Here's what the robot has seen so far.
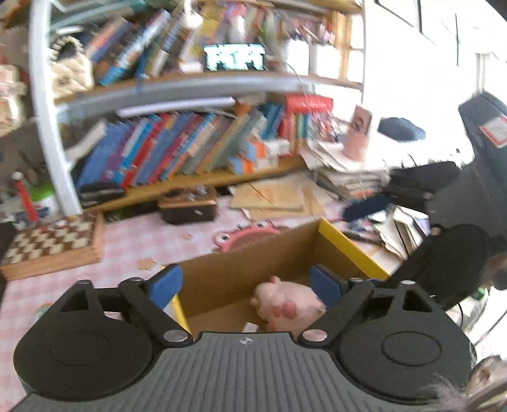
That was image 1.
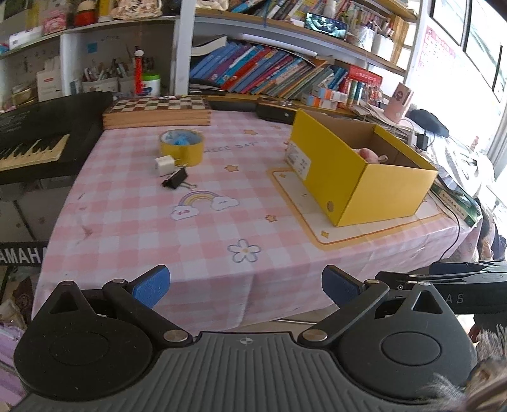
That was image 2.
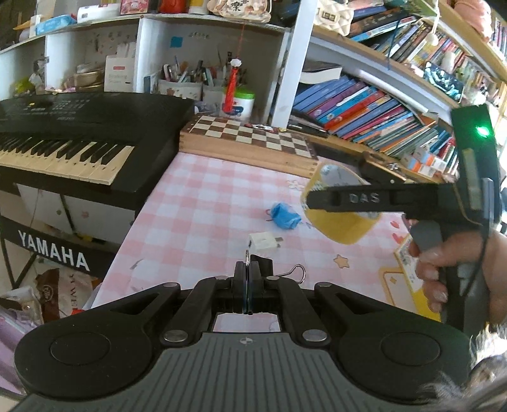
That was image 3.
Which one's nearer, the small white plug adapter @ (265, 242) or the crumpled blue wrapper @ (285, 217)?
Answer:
The small white plug adapter
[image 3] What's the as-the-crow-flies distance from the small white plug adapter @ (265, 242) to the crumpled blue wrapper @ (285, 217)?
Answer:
7.1 cm
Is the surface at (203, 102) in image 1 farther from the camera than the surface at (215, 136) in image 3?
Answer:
Yep
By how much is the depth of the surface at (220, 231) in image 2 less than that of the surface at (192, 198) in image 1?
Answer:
20.7 cm
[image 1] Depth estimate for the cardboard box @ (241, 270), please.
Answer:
31.7 cm
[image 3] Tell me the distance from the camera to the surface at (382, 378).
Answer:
3.8 cm
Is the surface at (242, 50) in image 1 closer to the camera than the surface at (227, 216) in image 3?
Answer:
Nope
